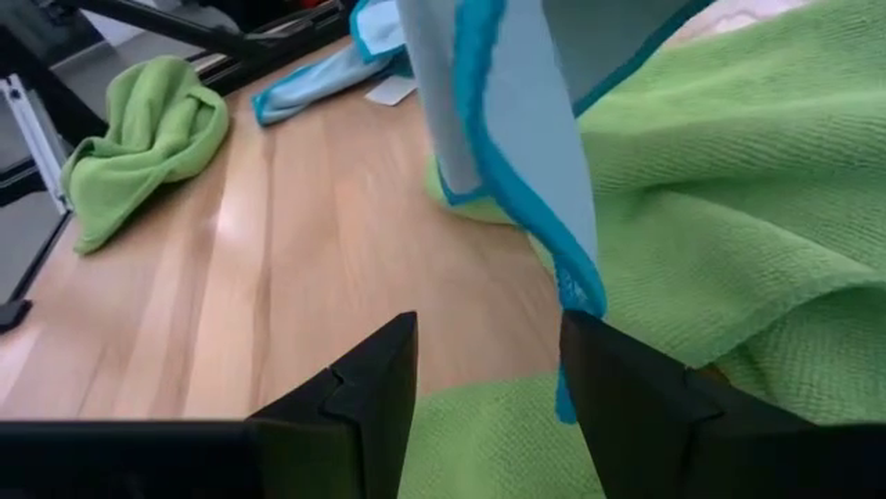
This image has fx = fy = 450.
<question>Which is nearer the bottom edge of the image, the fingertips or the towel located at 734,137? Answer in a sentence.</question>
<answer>The fingertips are closer to the bottom edge than the towel located at 734,137.</answer>
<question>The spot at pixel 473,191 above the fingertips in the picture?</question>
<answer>Yes.</answer>
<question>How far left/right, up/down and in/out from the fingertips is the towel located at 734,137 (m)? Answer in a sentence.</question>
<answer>Relative to the gripper's fingertips, the towel located at 734,137 is positioned 0.089 metres to the right, 0.039 metres up and 0.062 metres forward.</answer>
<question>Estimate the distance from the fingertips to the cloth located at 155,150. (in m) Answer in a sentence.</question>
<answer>From the fingertips, the distance to the cloth located at 155,150 comes to 0.399 metres.</answer>
